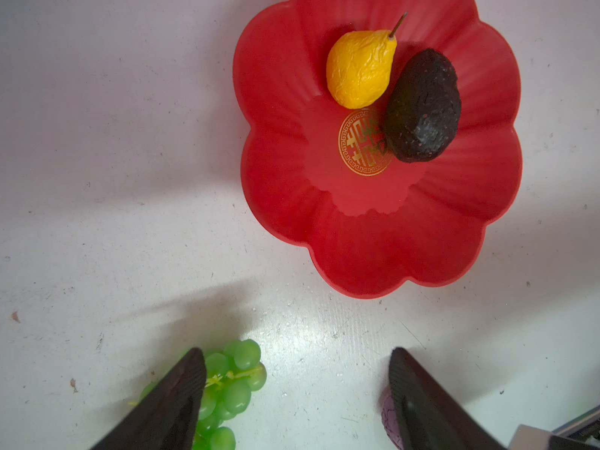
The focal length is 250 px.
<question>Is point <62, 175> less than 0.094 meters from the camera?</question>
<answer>No</answer>
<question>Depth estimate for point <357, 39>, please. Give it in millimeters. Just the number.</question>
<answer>187</answer>
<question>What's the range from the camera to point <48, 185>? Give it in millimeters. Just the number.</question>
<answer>184</answer>
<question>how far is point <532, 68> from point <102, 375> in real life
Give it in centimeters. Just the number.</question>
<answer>51.6</answer>
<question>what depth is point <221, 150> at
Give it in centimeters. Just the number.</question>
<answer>21.2</answer>
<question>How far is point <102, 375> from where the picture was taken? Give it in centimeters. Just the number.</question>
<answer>20.0</answer>
